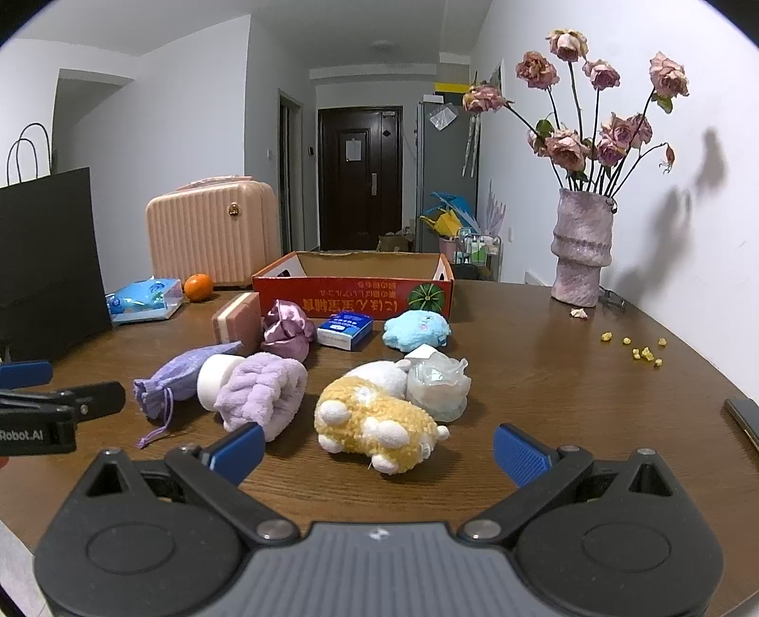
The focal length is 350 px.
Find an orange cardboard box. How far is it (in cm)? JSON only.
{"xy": [380, 285], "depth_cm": 54.2}
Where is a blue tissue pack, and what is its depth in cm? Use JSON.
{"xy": [344, 331], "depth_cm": 46.5}
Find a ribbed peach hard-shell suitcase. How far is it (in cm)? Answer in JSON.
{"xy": [217, 228], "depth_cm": 67.7}
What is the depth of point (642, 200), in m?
0.632
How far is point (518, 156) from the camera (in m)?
1.677
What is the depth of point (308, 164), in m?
4.200
